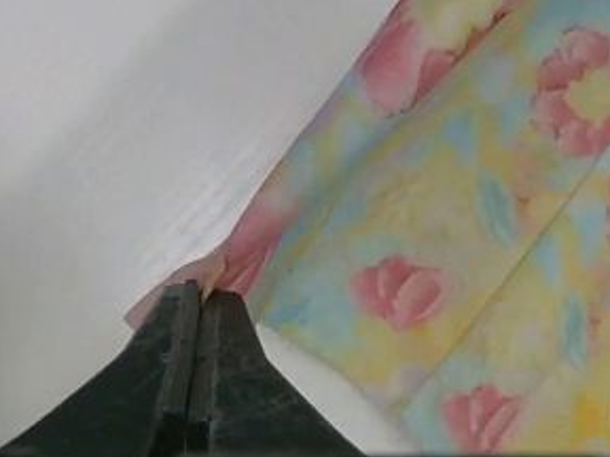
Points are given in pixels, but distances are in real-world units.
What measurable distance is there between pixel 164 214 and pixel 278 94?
0.213ft

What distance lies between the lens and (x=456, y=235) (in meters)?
0.300

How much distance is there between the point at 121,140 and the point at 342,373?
124 mm

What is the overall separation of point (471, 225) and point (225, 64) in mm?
110

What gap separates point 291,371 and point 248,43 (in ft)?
0.416

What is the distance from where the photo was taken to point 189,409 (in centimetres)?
8.9

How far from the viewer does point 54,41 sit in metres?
0.324

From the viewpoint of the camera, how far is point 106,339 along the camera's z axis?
1.081ft

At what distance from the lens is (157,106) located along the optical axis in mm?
321

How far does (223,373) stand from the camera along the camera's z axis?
9.9 cm

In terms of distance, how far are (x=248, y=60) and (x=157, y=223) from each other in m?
0.073

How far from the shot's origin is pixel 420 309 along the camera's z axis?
303 millimetres

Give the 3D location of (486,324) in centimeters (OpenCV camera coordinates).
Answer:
(6.4, 3.4, 30.2)

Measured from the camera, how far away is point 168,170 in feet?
1.057

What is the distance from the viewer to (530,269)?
0.300 metres

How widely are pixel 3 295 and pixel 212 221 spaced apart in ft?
0.306

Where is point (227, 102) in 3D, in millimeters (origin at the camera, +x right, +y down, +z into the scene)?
(-30, -49, 319)

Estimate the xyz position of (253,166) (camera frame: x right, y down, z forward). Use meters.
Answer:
(-0.020, -0.024, 0.320)
